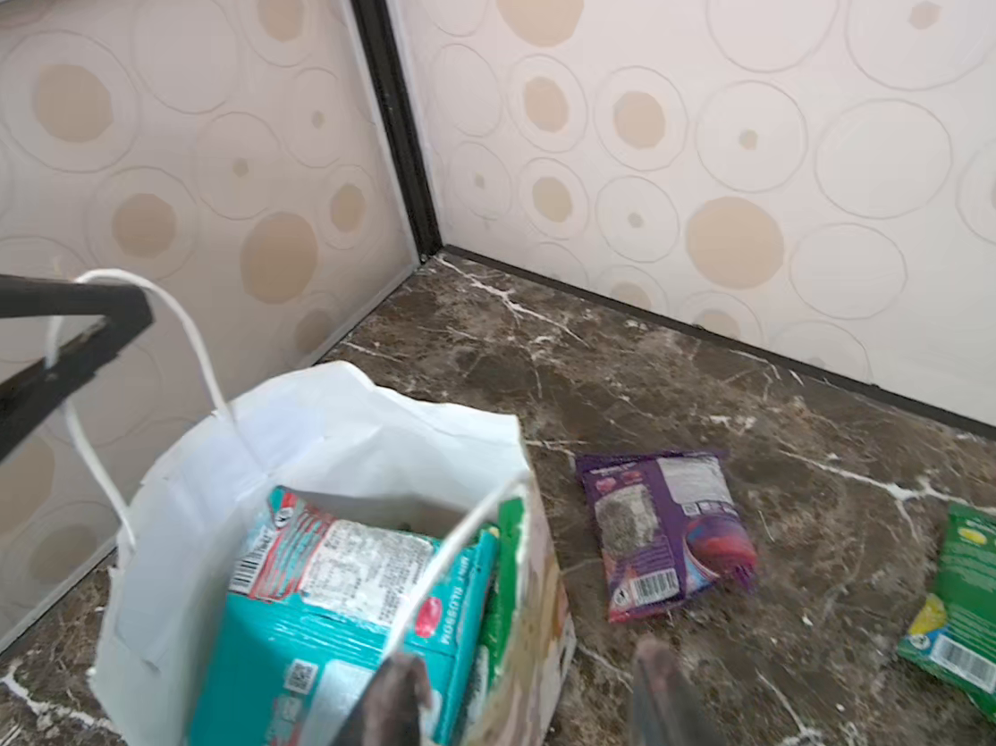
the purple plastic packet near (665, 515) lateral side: right
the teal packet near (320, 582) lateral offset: left by 102 mm
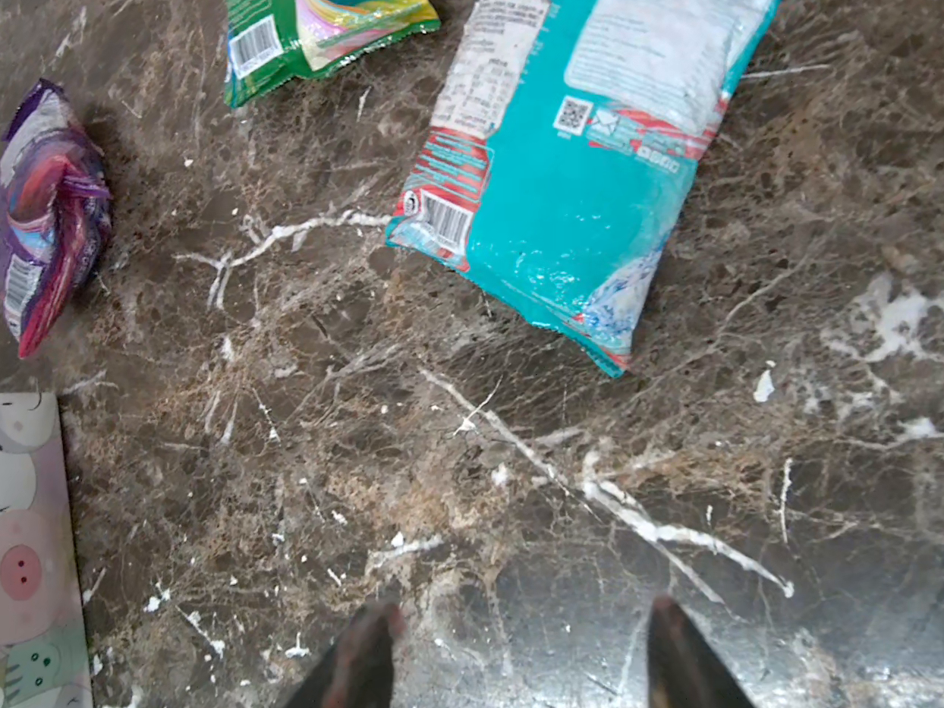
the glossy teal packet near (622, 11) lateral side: right
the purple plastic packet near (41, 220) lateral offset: left by 282 mm
